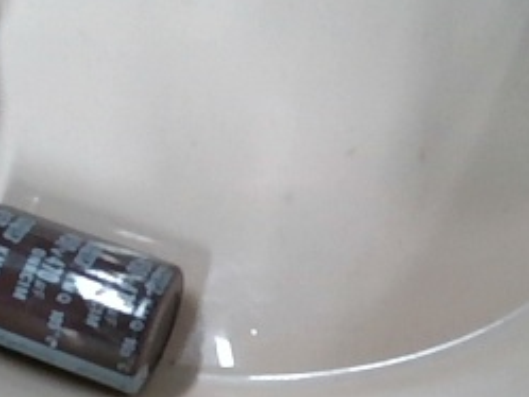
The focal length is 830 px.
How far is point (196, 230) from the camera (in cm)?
19.9
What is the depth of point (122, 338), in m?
0.183
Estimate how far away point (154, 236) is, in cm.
20.0
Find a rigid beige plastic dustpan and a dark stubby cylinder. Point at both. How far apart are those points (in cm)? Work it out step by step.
Rigid beige plastic dustpan: pixel (476, 88), depth ≈ 18.8 cm
Dark stubby cylinder: pixel (86, 304), depth ≈ 18.5 cm
Difference in the image plane ≈ 10.1 cm
Depth difference = 18.8 − 18.5 = 0.3 cm
Distance = √(difference in the image plane² + depth difference²) = √(10.1² + 0.3²) = 10.1 cm
